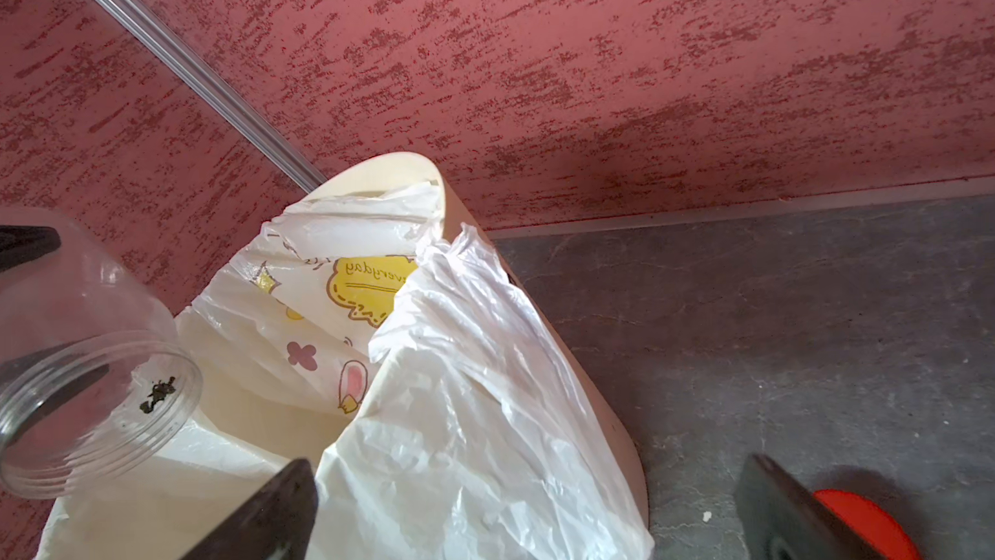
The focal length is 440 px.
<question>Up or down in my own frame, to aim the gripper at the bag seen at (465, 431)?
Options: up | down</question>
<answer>down</answer>
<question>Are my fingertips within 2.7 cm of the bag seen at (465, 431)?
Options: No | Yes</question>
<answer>No</answer>
